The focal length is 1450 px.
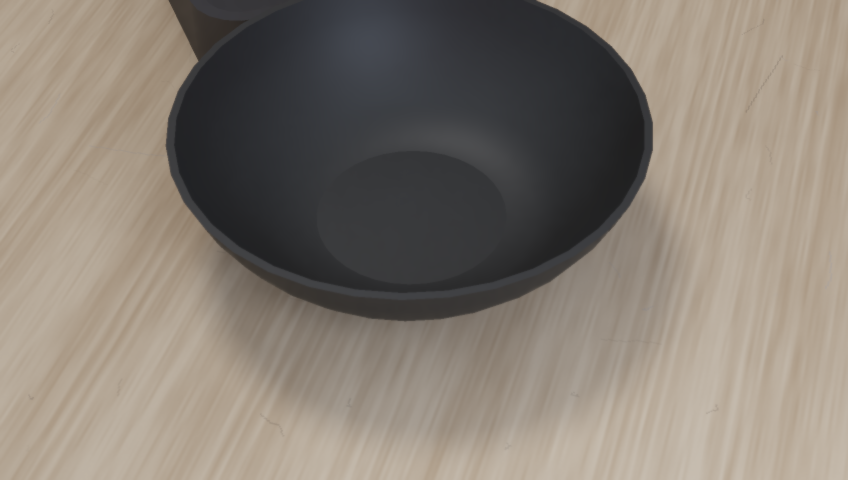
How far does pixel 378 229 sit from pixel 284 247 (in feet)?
0.123

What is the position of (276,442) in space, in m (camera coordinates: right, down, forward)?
(-0.049, 0.068, 0.486)

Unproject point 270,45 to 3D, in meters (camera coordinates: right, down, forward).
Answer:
(-0.060, -0.077, 0.570)

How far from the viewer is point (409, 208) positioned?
0.558 metres

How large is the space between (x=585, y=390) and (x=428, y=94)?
6.01 inches

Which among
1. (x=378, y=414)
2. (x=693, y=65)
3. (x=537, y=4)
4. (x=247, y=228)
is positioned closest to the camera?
(x=378, y=414)

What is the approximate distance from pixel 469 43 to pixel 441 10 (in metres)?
0.017

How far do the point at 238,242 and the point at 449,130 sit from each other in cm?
11.5

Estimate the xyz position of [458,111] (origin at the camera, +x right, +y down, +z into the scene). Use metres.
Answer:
(0.014, -0.052, 0.587)

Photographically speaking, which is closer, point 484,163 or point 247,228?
point 247,228

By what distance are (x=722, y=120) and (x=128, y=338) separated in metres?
0.257

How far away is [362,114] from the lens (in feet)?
1.925

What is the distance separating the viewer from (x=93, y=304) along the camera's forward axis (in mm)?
530

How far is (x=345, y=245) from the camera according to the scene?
0.544m

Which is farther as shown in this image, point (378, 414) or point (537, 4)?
point (537, 4)

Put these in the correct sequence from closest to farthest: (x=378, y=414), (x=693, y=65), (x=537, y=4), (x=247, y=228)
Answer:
(x=378, y=414)
(x=247, y=228)
(x=537, y=4)
(x=693, y=65)

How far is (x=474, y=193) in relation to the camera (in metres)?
0.564

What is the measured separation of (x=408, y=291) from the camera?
527 mm

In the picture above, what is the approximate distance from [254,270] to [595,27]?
0.769ft

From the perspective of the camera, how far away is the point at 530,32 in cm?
57.4

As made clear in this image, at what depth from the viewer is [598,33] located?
2.102 ft

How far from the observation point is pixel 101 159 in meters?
0.585

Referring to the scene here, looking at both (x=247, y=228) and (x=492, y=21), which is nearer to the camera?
(x=247, y=228)
